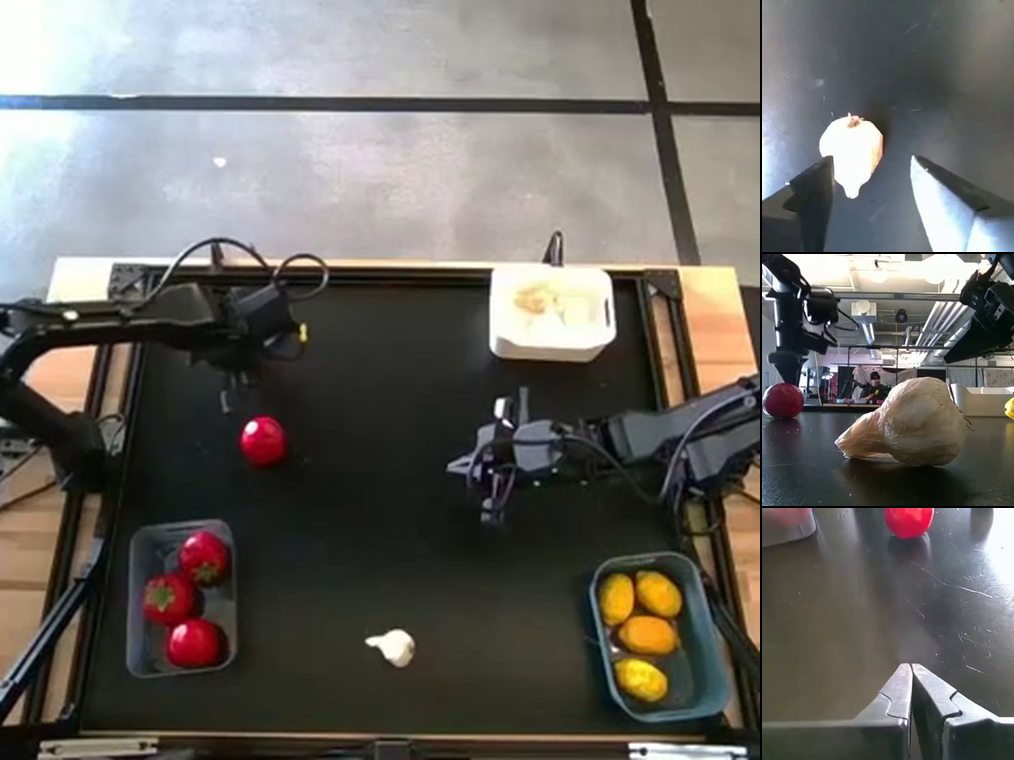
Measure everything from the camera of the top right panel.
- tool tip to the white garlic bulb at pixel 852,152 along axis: 3.1 centimetres
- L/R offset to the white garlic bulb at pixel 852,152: 1.2 centimetres left
